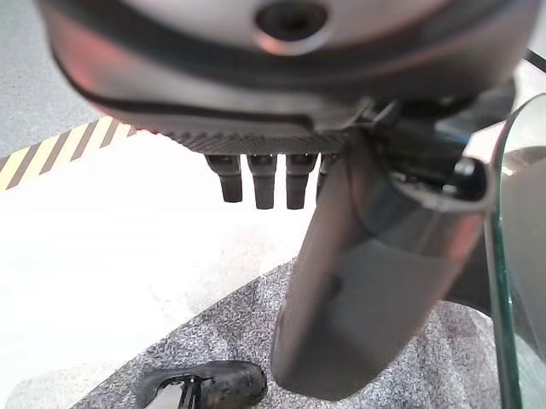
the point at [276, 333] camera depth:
106 millimetres.
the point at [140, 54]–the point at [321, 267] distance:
64 millimetres.
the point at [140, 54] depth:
49 millimetres.
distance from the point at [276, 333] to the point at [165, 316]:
443 millimetres.
